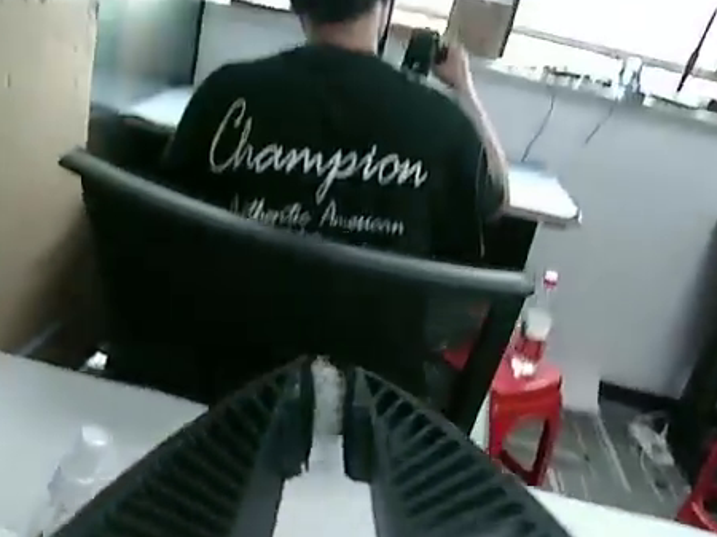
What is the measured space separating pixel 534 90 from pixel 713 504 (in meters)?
1.199

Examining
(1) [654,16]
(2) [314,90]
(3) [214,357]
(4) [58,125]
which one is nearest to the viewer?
(3) [214,357]

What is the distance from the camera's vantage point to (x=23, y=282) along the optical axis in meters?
1.483

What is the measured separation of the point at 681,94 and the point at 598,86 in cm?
25.4

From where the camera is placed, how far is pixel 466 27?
2103mm

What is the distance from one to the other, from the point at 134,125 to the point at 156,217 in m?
1.272

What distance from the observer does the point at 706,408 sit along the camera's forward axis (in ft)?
6.894

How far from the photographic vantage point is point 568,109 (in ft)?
6.735

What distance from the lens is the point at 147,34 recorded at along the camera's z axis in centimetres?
181.4

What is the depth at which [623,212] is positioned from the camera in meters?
2.134

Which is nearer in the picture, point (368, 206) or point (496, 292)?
point (496, 292)

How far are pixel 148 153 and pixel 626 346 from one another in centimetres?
155.0

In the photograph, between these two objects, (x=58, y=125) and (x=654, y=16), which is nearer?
(x=58, y=125)

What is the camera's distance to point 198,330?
2.455 feet

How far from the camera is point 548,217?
5.629ft

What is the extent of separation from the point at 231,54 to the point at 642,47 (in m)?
1.221

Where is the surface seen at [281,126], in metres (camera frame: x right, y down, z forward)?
(-0.101, -0.186, 0.943)

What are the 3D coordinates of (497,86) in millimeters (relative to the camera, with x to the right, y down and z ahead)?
(398, -519, 2052)

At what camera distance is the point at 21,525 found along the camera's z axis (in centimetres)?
51.7

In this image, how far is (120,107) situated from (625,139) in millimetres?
1383

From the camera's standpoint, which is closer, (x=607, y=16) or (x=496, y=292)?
(x=496, y=292)

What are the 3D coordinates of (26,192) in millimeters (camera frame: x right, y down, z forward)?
(-655, -151, 1427)

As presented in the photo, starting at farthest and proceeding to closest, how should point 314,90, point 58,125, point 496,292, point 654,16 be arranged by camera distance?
1. point 654,16
2. point 58,125
3. point 314,90
4. point 496,292
